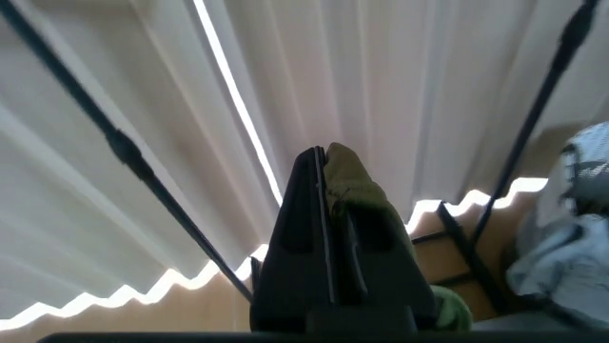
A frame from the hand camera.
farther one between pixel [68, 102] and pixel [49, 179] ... Pixel [49, 179]
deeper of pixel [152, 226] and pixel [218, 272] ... Pixel [218, 272]
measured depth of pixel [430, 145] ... 94.4 cm
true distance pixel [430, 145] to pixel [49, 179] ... 103.2 cm
